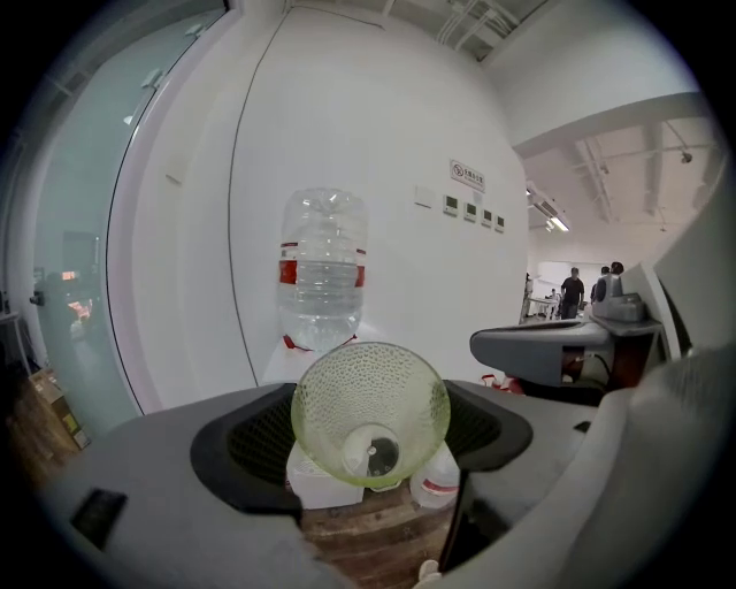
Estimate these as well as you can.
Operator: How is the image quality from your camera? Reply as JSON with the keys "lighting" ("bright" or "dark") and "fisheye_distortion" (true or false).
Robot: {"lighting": "bright", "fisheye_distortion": true}
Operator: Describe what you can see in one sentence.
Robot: My gripper is around a clear, greenish textured cup in front of a large water bottle by a white wall, with a glass door on the left and people in the background on the right.
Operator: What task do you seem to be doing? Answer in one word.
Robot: Grasping
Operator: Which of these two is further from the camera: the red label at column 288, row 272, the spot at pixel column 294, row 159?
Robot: the spot at pixel column 294, row 159
